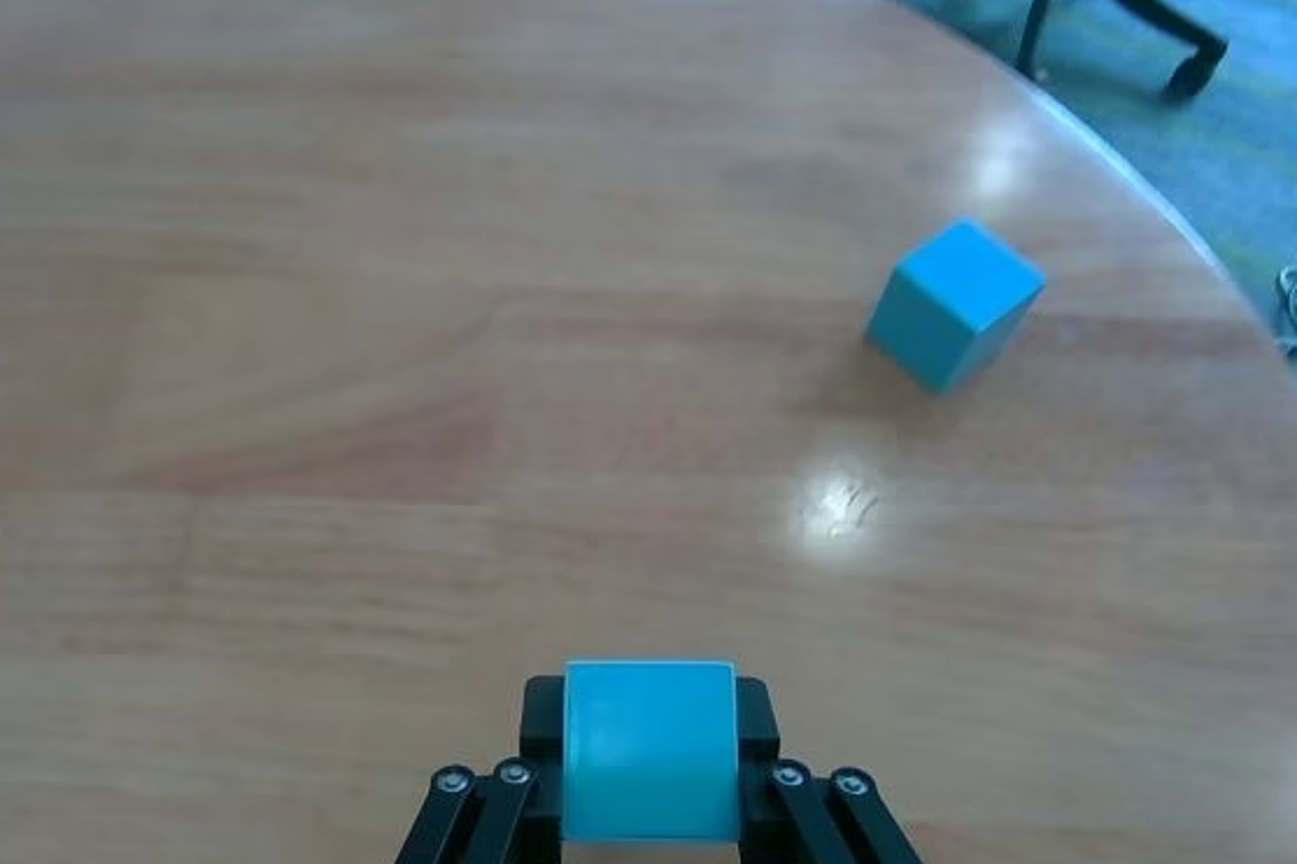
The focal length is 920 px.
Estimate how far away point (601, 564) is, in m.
0.232
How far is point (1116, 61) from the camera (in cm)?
141.7
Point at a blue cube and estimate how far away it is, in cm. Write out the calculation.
Position in the image: (953, 303)
Edge pixels: (902, 363), (1003, 242)
Span in pixels = √((1003 − 902)² + (363 − 242)²) = 158 px
Physical span ≈ 4.2 cm
Distance from the camera = focal length × physical span ÷ span in pixels = 920 × 4.2 ÷ 158 = 24.5 cm
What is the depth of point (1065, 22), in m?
1.463
